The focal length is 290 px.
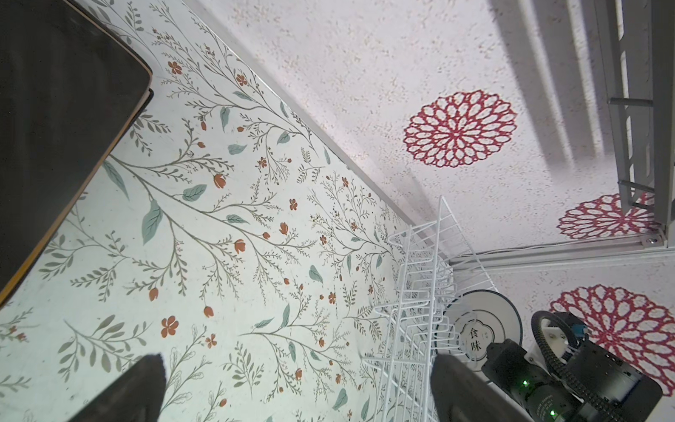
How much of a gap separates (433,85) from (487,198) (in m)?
0.318

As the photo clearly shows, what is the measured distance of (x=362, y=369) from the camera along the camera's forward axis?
45.2 cm

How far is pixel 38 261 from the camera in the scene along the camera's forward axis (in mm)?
181

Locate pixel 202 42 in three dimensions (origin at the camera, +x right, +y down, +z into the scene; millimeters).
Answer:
(-170, -198, 336)

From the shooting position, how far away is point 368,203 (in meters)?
0.569

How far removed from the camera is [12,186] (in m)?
0.145

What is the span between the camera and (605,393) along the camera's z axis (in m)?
0.362

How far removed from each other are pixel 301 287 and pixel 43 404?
0.261 m

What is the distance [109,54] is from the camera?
0.202 metres

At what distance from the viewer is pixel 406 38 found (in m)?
0.400

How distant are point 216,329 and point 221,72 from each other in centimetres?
29.0

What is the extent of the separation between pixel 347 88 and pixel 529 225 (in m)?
0.547

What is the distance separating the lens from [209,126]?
319 millimetres

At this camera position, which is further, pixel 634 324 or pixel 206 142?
pixel 634 324

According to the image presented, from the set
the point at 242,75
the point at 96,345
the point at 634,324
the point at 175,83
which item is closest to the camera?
the point at 96,345

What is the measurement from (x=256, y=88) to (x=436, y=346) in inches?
24.07

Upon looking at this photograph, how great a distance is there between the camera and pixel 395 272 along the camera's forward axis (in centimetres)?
59.8

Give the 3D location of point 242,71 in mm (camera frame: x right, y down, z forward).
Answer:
(-133, -181, 379)

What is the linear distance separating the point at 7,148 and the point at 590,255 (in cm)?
99.1

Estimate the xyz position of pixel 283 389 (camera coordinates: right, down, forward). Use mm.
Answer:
(-65, 194, 328)

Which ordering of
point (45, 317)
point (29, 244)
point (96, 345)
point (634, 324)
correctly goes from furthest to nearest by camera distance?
point (634, 324), point (96, 345), point (45, 317), point (29, 244)

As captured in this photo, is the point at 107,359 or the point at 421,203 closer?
the point at 107,359

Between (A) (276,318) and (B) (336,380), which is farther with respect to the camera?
(B) (336,380)
